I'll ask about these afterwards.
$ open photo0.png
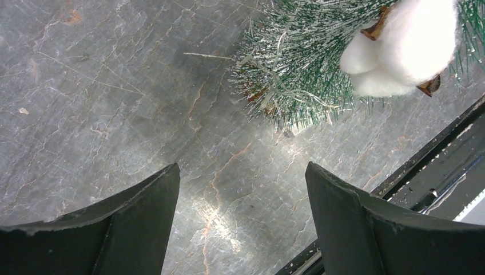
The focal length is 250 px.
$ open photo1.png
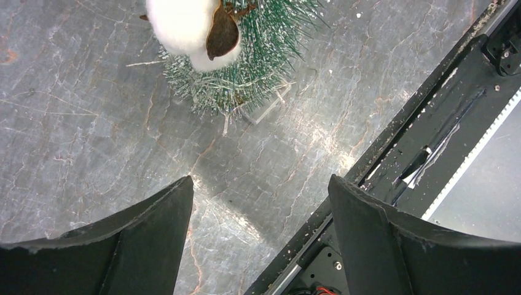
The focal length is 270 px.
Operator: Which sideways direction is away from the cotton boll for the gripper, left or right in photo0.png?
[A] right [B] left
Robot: [B] left
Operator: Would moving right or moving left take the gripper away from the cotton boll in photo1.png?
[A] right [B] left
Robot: [A] right
